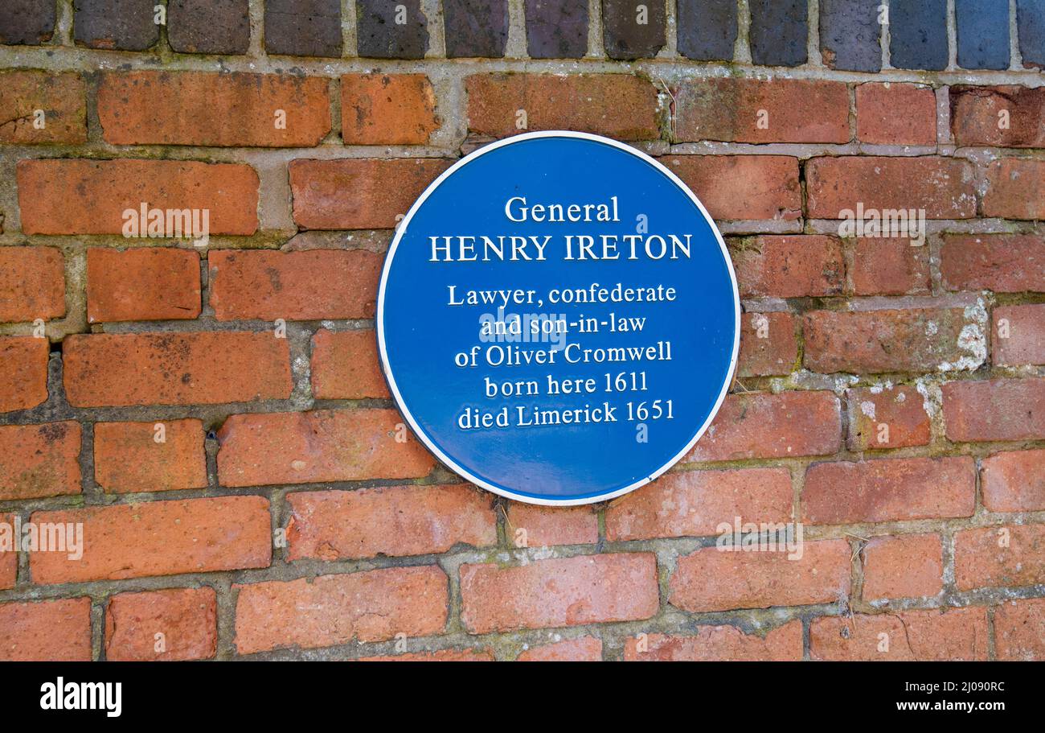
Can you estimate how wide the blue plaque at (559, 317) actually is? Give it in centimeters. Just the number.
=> 36.3
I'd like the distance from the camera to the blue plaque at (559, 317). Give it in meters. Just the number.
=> 0.992
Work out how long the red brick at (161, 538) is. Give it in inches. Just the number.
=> 9.1
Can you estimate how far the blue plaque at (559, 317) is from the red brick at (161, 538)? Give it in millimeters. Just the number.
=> 435
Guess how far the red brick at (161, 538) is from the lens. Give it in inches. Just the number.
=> 37.8
